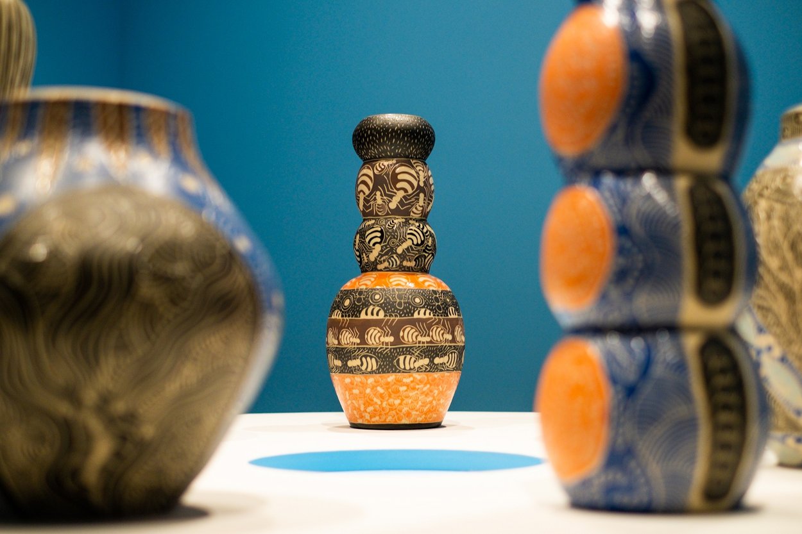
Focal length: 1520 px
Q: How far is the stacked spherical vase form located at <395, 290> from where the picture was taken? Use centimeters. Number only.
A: 231.9
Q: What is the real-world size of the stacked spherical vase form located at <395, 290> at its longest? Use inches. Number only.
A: 18.9
